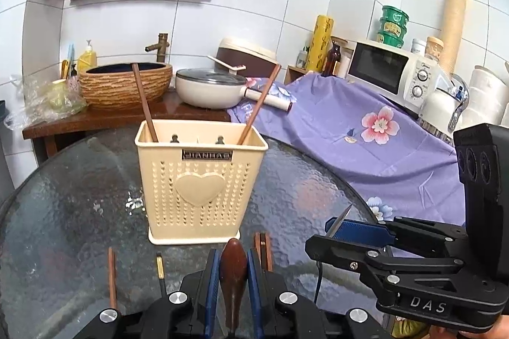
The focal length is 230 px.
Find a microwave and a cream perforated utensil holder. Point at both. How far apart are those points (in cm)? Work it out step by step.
Microwave: at (404, 76), depth: about 63.0 cm
Cream perforated utensil holder: at (198, 182), depth: about 25.2 cm
Difference across the image: about 84.5 cm
Depth difference = 63.0 - 25.2 = 37.8 cm
Straight-line distance = sqrt(difference across the image^2 + depth difference^2) = sqrt(84.5^2 + 37.8^2) = 92.6 cm
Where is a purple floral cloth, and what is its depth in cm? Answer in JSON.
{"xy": [402, 169], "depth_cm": 59.5}
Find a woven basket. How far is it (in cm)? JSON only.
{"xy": [109, 86], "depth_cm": 61.5}
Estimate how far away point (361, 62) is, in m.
0.829
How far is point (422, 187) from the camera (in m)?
0.539
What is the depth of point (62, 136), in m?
0.654
